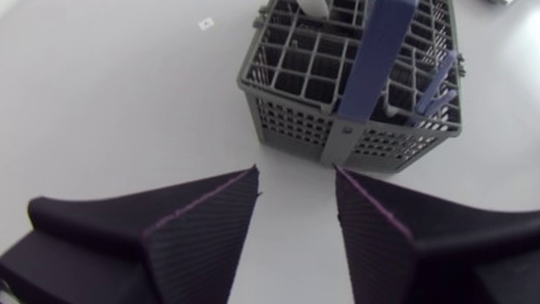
What distance separates the spot at pixel (x=322, y=180) from the camera (centimeters)? Tell me briefly. Answer: I'd estimate 28.3cm.
Which one is farther, camera-wise: the spot at pixel (x=515, y=185) or the spot at pixel (x=50, y=60)? Tell me briefly. Answer: The farther one is the spot at pixel (x=50, y=60).
does the spot at pixel (x=516, y=87) sit further than 13cm away from the lens
(yes/no) Answer: yes
